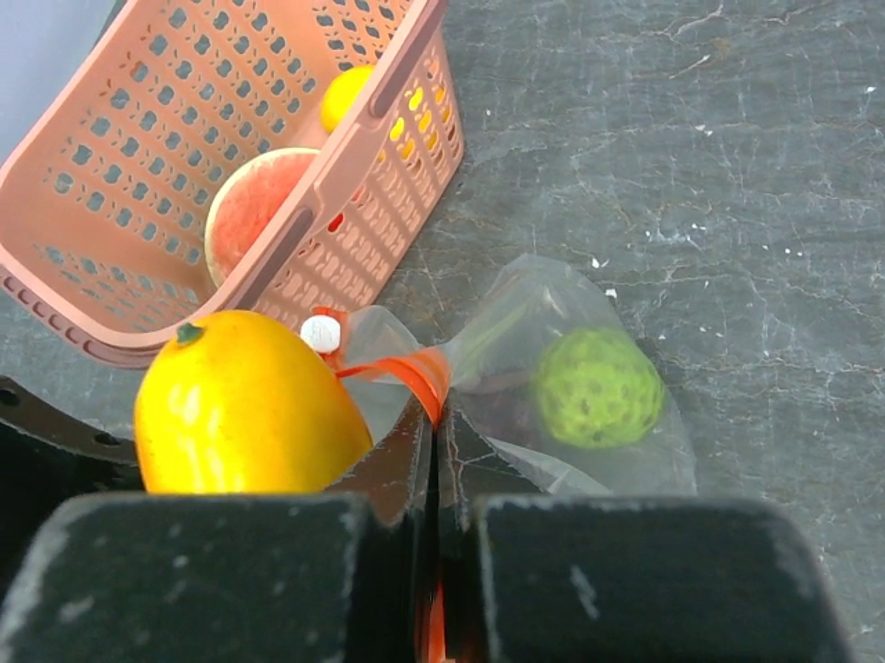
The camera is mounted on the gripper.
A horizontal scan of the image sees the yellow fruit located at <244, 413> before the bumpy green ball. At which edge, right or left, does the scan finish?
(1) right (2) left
1

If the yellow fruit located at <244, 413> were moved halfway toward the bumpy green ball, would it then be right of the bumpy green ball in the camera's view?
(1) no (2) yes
1

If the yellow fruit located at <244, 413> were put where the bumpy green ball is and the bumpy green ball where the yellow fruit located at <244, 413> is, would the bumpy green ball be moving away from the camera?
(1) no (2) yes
1

